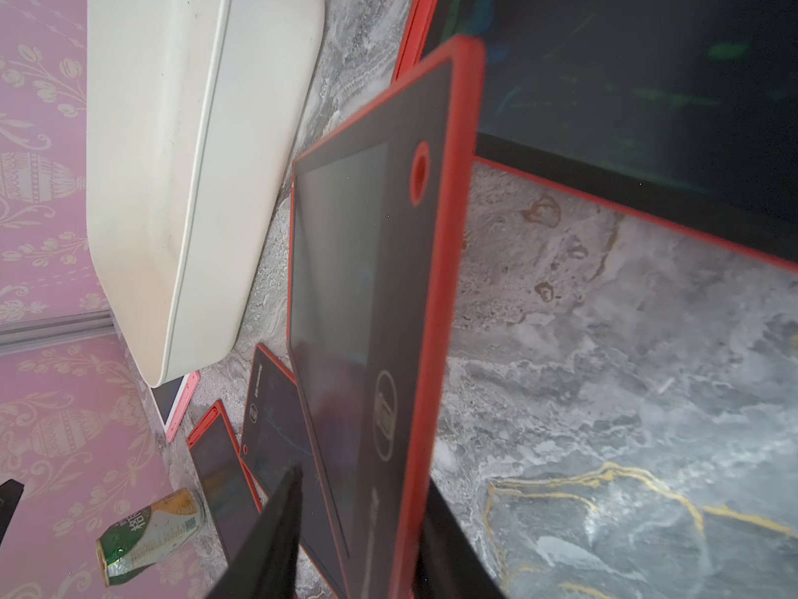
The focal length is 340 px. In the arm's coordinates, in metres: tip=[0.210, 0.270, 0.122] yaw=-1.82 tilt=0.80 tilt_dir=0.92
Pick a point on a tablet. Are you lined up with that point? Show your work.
Tablet: pixel (275, 442)
Going straight down, the gripper lands at: (502, 369)
Error right in the image ≈ -0.199 m
Error up in the image ≈ -0.123 m
Image right, in the arm's axes = (cos(yaw), sin(yaw)) = (cos(-1.82), sin(-1.82)) = (-0.247, -0.969)
Image up, in the arm's axes = (-sin(yaw), cos(yaw)) = (0.969, -0.247)
Move = error right × image right + error up × image up = -0.199 × (-0.247, -0.969) + (-0.123) × (0.969, -0.247) = (-0.070, 0.223) m
Goal = tip + move = (0.210, 0.270) + (-0.070, 0.223) = (0.140, 0.493) m
Distance to move = √((-0.070)² + 0.223²) = 0.234 m
Lined up (within 0.02 m)? 0.234 ≥ 0.02, so no
